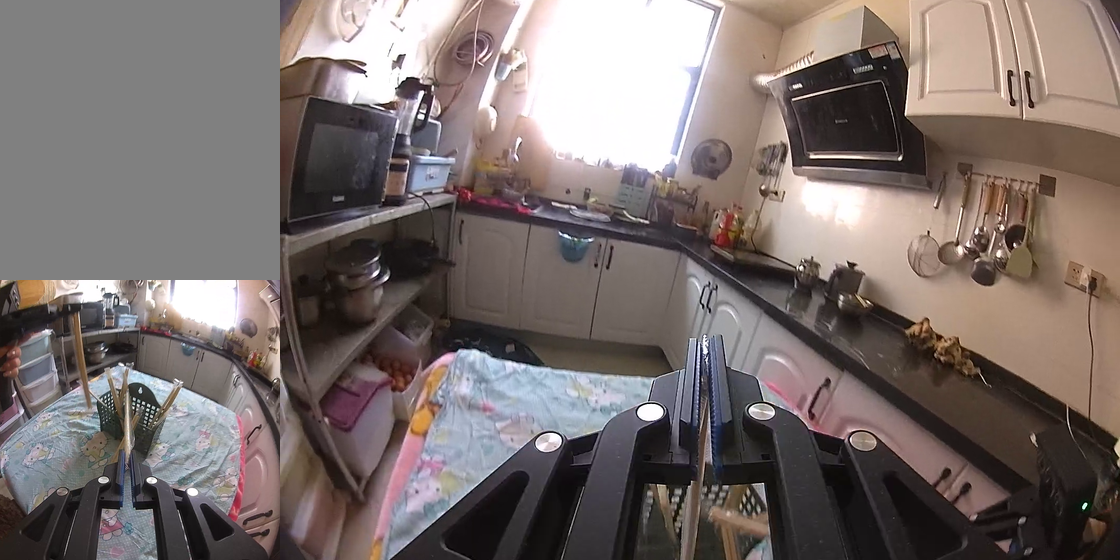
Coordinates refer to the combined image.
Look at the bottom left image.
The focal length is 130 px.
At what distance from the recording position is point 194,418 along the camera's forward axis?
0.49 metres

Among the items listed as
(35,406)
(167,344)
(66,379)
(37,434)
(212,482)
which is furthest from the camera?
(167,344)

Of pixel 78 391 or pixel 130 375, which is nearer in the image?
pixel 78 391

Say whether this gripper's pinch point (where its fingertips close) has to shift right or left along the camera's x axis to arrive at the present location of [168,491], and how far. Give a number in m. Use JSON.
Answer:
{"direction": "right", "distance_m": 0.029}

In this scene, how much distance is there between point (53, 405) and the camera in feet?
1.54

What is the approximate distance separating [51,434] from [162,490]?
427 millimetres

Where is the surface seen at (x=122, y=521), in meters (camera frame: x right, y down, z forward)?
(-0.033, 0.218, 0.222)

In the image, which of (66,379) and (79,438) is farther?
(66,379)

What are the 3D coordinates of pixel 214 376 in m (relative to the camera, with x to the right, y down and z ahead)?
(0.945, -0.545, 1.410)

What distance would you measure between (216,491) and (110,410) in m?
0.37

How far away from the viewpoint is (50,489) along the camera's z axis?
24.1 cm

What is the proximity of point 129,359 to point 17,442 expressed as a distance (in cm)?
174.2

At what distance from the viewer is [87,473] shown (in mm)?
297

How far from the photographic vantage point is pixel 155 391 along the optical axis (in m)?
0.61

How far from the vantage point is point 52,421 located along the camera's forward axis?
1.343 feet

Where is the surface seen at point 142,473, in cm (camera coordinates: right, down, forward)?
(0.2, 3.8, 8.9)

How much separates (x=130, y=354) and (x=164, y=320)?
0.85 m

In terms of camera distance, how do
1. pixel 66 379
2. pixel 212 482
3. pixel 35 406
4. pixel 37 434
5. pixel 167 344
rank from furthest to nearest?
pixel 167 344
pixel 66 379
pixel 35 406
pixel 37 434
pixel 212 482

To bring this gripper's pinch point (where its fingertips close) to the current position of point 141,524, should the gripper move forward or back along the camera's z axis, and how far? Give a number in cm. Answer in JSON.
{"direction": "forward", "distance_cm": 9.4}

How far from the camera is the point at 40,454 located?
1.007 feet

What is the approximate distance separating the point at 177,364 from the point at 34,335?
5.198 ft

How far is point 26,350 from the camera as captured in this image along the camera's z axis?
0.51m

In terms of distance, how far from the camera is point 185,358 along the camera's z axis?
4.851ft

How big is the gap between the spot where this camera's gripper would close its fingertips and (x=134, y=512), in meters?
0.20

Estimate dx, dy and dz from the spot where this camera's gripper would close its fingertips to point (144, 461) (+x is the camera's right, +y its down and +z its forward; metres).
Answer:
(0.026, 0.073, 0.218)

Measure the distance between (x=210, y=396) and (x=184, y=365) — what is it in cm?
54.6

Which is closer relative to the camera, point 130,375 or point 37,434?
point 37,434
